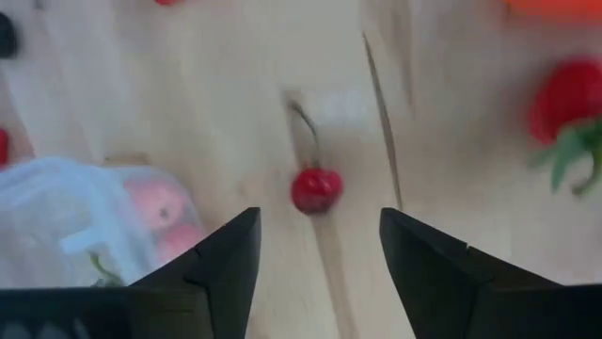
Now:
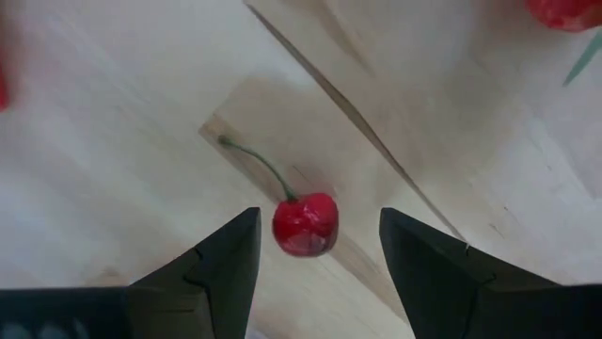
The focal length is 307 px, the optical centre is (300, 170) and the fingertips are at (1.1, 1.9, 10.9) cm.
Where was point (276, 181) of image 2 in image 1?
[311, 149]
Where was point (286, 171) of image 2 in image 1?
[324, 148]
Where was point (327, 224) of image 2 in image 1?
[331, 196]
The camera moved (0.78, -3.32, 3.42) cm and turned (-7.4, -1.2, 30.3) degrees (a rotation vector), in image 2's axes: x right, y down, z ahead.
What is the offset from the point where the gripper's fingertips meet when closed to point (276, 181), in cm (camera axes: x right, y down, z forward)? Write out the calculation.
Match in image 1: (311, 149)
Lens distortion: small
With the camera's turn undone = (311, 149) rotated by (7.4, 1.2, -30.3) degrees = (295, 106)
Disparity in y = 106 − 181 = -75 px
Pixels from centre = 106 − 170 = -64 px
Depth = (focal length × move down − pixels from centre × move ahead) / disparity = (307 × (-3.32) − (-64) × 3.42) / (-75) = (-1019.24 − (-218.88)) / (-75) = -800.36 / (-75) = 10.7 cm
Right of the camera = (x − centre x) × depth / focal length = (276 − 300) × 10.7 / 307 = -0.8 cm
Down from the camera = (y − centre y) × depth / focal length = (181 − 170) × 10.7 / 307 = 0.4 cm
From the fingertips = (right, down, depth) − fingertips = (-0.8, 0.4, 10.7) − (1.1, 1.9, 10.9) = (-1.9, -1.5, -0.2) cm
Between the fingers? maybe
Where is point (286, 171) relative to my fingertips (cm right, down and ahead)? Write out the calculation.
Match in image 1: (324, 148)
Lens distortion: small
With the camera's turn undone = (324, 148) rotated by (7.4, 1.2, -30.3) degrees = (306, 98)
Disparity in y = 98 − 171 = -73 px
Pixels from centre = 98 − 170 = -72 px
Depth = (focal length × move down − pixels from centre × move ahead) / disparity = (307 × (-3.32) − (-72) × 3.42) / (-73) = (-1019.24 − (-246.24)) / (-73) = -773 / (-73) = 10.6 cm
Right of the camera = (x − centre x) × depth / focal length = (286 − 300) × 10.6 / 307 = -0.5 cm
Down from the camera = (y − centre y) × depth / focal length = (171 − 170) × 10.6 / 307 = 0.0 cm
From the fingertips = (right, down, depth) − fingertips = (-0.5, 0.0, 10.6) − (1.1, 1.9, 10.9) = (-1.6, -1.9, -0.3) cm
Between the fingers? maybe
